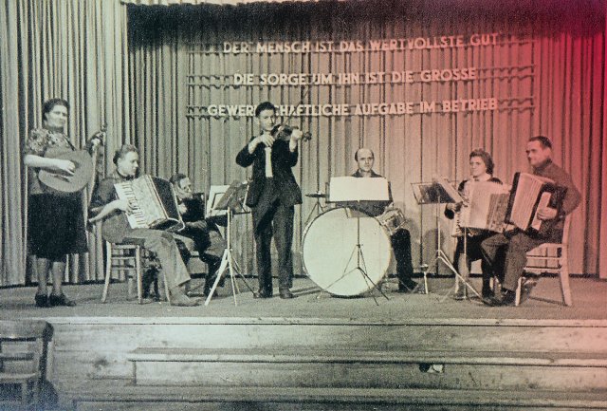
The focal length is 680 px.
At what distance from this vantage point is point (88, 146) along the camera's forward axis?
5711 mm

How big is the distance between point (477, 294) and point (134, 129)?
451 centimetres

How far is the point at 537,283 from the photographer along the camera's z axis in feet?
21.7

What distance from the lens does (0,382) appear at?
493cm

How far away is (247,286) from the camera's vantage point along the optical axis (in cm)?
686

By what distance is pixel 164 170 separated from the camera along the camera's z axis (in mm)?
8164

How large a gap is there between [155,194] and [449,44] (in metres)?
3.95

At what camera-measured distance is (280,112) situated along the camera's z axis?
8.10m

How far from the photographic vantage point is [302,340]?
5.09m

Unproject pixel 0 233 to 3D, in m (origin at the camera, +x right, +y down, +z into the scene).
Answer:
(-3.24, 0.29, 7.25)

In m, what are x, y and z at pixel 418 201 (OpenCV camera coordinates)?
(1.07, -0.04, 6.31)

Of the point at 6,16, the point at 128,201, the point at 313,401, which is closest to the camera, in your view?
the point at 313,401

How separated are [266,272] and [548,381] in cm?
258

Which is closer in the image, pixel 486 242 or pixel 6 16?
pixel 486 242

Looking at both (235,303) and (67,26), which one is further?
(67,26)

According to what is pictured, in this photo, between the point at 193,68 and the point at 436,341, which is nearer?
the point at 436,341

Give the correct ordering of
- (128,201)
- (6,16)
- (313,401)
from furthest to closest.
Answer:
1. (6,16)
2. (128,201)
3. (313,401)

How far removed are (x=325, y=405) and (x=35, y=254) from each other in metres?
2.89

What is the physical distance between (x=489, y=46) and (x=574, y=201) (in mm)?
2696

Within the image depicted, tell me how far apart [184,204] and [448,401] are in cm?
334

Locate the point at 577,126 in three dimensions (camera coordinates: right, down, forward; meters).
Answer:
(3.06, -0.88, 7.58)

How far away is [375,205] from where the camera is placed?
6617 millimetres

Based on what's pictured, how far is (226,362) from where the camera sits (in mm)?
4898
